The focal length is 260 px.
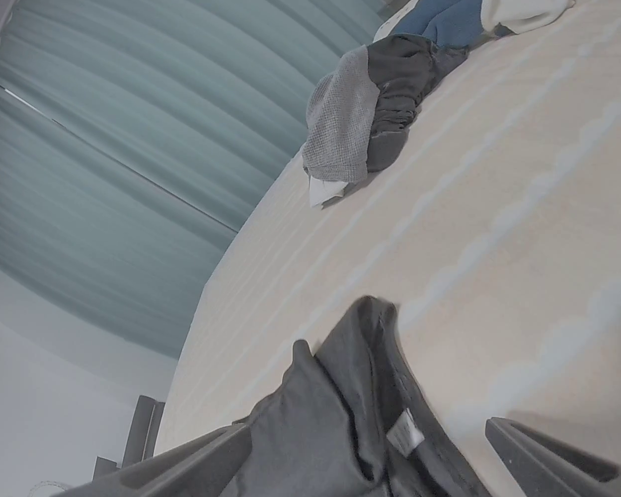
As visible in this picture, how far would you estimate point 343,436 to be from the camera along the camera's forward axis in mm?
122

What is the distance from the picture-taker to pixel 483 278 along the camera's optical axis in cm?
12.1

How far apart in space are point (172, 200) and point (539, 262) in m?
1.854

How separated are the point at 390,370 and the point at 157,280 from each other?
7.107ft

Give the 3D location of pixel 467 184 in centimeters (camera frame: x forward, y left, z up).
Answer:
(17.1, -11.4, 5.2)

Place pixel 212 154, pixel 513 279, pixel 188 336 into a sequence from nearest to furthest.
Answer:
1. pixel 513 279
2. pixel 188 336
3. pixel 212 154

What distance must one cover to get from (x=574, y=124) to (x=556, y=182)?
0.186 ft

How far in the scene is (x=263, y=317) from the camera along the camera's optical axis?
376 millimetres

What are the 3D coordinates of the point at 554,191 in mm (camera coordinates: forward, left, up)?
(107, -134, 40)

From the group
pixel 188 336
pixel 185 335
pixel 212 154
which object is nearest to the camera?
pixel 188 336

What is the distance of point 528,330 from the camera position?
85 mm

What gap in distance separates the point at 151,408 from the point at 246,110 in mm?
2433

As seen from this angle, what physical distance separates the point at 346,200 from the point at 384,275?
17.6 centimetres

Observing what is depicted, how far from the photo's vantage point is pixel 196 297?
79.03 inches

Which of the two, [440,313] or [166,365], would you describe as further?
[166,365]

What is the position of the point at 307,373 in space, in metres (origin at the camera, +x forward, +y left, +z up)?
(0.185, 0.005, -0.096)

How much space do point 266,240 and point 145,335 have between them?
2.244 meters

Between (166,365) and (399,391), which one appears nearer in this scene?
(399,391)

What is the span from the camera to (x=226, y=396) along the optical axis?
13.66 inches

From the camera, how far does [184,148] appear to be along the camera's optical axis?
1.477 m

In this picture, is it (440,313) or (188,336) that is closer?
(440,313)

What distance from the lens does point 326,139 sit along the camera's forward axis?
30.6 centimetres

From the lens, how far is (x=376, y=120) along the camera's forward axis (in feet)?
0.993
